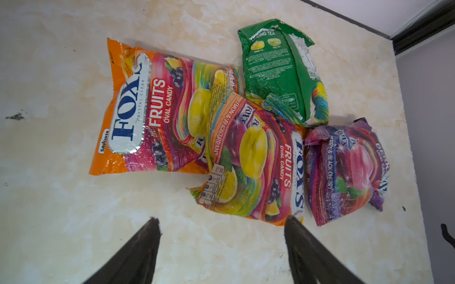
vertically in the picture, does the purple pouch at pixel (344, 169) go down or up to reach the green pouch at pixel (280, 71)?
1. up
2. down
1
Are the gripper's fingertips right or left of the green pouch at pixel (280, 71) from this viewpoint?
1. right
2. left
2
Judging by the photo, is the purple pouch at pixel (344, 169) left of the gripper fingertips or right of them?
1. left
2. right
2
